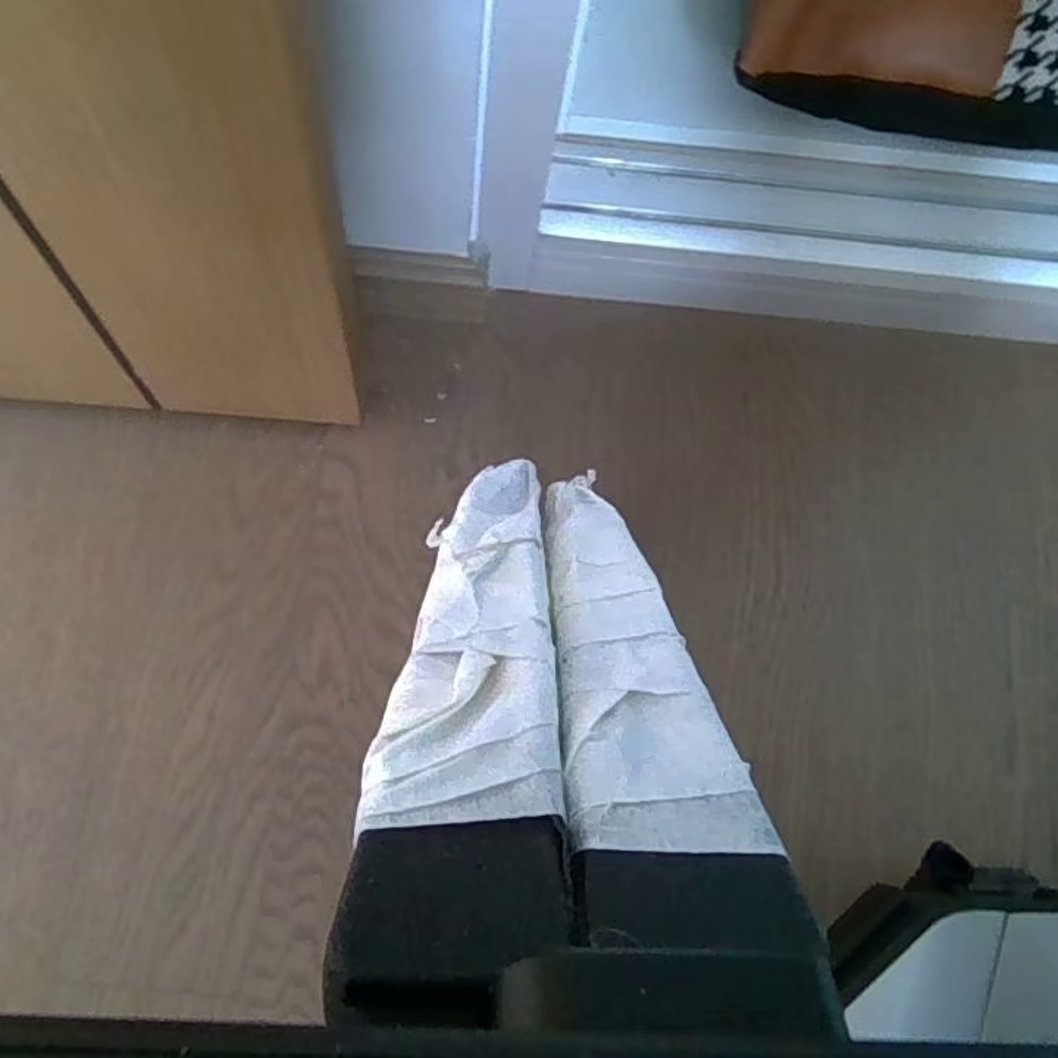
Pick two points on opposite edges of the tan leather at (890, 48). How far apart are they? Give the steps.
Actual span ≈ 18.3 cm
Endpoints: (742, 48), (1007, 48)
Apparent span = 1007 - 742 = 265 px
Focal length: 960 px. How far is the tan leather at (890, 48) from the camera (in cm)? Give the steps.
Distance = focal length · actual span / apparent span = 960 · 18.3 / 265 = 66.3 cm
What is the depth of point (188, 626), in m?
0.72
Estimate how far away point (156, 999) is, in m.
0.65
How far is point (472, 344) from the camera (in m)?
0.78
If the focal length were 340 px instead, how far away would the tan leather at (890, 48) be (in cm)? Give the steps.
Distance = focal length · actual span / apparent span = 340 · 18.3 / 265 = 23.5 cm
